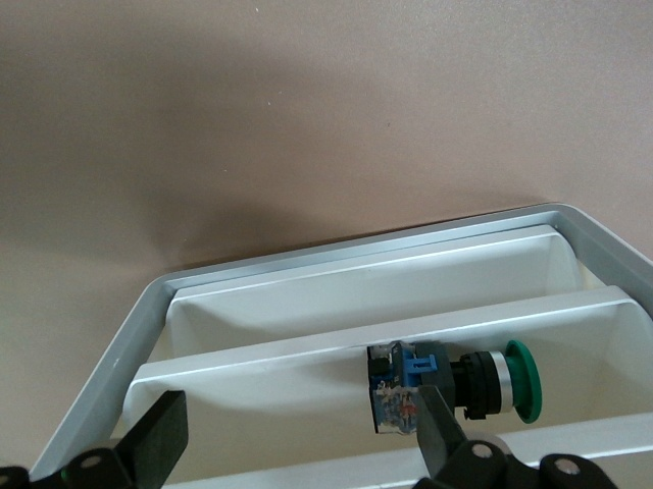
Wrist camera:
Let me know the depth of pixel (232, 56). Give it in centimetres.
21.0
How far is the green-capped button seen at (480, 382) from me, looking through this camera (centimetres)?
17.6
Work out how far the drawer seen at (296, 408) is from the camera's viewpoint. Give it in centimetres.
21.0
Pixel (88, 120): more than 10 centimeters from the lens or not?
yep
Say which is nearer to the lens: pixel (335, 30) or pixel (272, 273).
pixel (335, 30)
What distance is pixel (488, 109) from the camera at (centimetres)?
22.3
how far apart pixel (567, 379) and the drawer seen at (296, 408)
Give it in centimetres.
14.1
